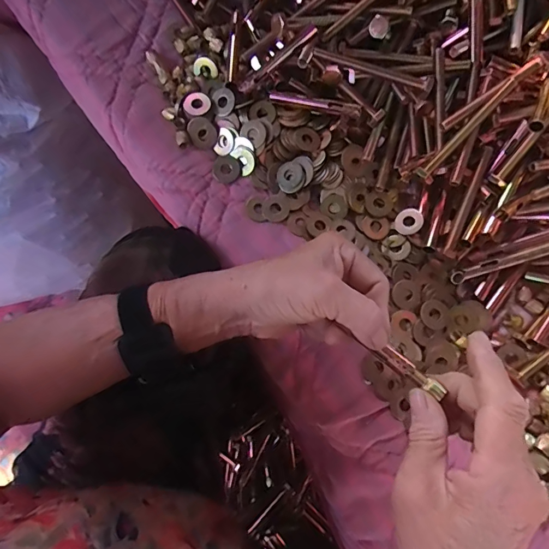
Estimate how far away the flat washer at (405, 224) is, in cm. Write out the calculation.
Edges: (393, 222), (423, 222)
Physical size ≈ 2.7 cm
Apparent size = 423 - 393 = 30 px
Focal length ≈ 420 px
Depth = focal length · physical size / apparent size = 420 · 2.7 / 30 = 37.8 cm
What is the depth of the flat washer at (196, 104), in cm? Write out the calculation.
Edges: (182, 104), (211, 104)
Physical size ≈ 2.7 cm
Apparent size = 211 - 182 = 29 px
Depth = focal length · physical size / apparent size = 420 · 2.7 / 29 = 39.1 cm
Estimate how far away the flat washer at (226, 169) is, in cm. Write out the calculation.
Edges: (227, 155), (227, 184)
Physical size ≈ 2.7 cm
Apparent size = 184 - 155 = 29 px
Depth = focal length · physical size / apparent size = 420 · 2.7 / 29 = 39.1 cm
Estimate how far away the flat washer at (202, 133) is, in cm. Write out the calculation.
Edges: (202, 116), (202, 149)
Physical size ≈ 3.0 cm
Apparent size = 149 - 116 = 33 px
Depth = focal length · physical size / apparent size = 420 · 3.0 / 33 = 38.2 cm
